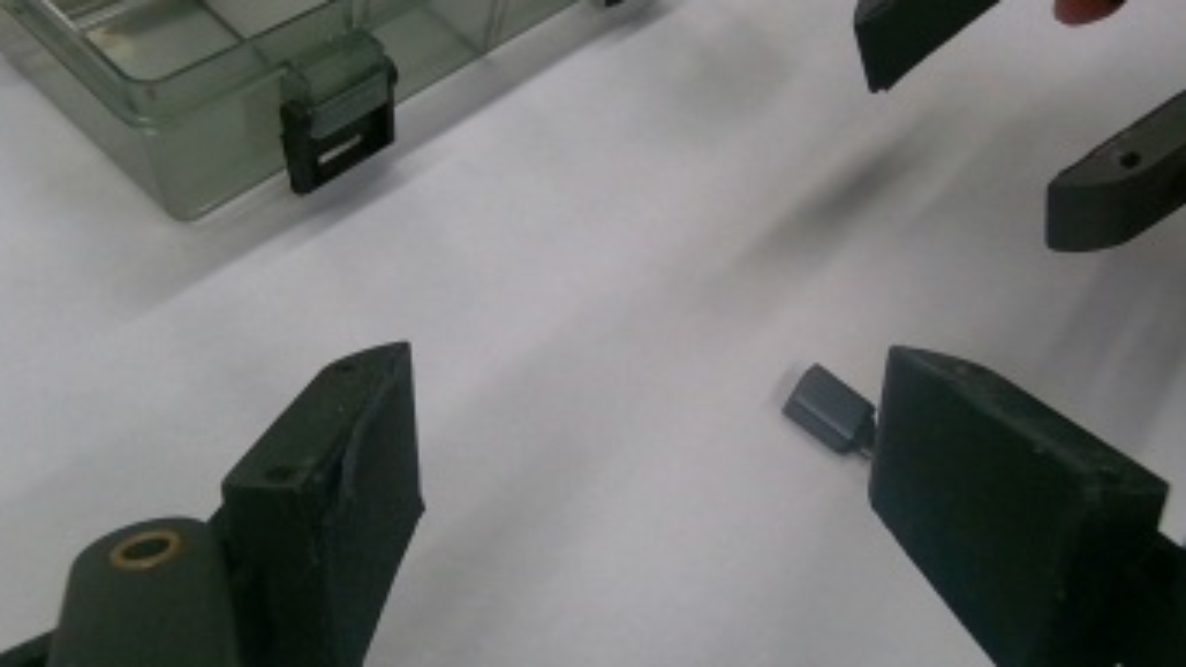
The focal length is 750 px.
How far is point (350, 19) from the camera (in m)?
0.150
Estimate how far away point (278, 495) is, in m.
0.070
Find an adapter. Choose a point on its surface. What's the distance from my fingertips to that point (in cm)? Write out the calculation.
Where the fingertips would meet: pixel (638, 430), depth ≈ 11.2 cm
Adapter: pixel (828, 406), depth ≈ 17.6 cm
Forward = object depth - fingertip depth = 17.6 - 11.2 = 6.4 cm
Right of the fingertips ≈ 5.1 cm
Down from the fingertips ≈ -0.2 cm
Distance = √(forward² + right² + down²) = √(6.4² + 5.1² + (-0.2)²) = 8.2 cm
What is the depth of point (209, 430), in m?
0.144
